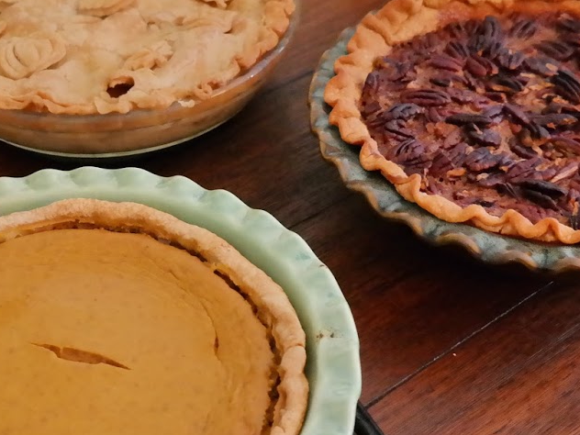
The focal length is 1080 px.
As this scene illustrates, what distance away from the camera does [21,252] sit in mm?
713

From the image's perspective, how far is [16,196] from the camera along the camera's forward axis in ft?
2.44

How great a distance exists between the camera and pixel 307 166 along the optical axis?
93cm

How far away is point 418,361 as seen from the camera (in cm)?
77

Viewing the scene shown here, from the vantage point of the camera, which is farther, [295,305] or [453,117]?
[453,117]

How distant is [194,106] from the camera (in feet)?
2.82

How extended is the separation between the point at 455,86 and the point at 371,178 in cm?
16

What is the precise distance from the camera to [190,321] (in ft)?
2.22

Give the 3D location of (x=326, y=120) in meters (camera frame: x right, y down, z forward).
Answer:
(0.03, -0.08, 0.84)

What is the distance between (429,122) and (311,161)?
0.37 feet

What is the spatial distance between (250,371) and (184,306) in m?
0.07

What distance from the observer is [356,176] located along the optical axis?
79cm

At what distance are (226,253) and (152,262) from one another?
5 cm

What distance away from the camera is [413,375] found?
764 mm

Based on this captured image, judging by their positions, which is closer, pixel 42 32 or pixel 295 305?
pixel 295 305

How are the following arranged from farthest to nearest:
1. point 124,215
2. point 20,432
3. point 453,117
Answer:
1. point 453,117
2. point 124,215
3. point 20,432

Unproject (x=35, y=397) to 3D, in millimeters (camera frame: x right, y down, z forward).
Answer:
(-149, 105, 631)

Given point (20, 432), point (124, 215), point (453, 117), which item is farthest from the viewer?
point (453, 117)

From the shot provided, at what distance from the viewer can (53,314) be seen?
2.23 feet

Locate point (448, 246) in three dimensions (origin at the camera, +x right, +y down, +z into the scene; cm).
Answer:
(11, 2, 77)

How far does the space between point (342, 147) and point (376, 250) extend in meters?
0.09

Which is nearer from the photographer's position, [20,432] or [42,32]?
[20,432]

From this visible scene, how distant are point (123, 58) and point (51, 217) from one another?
24cm
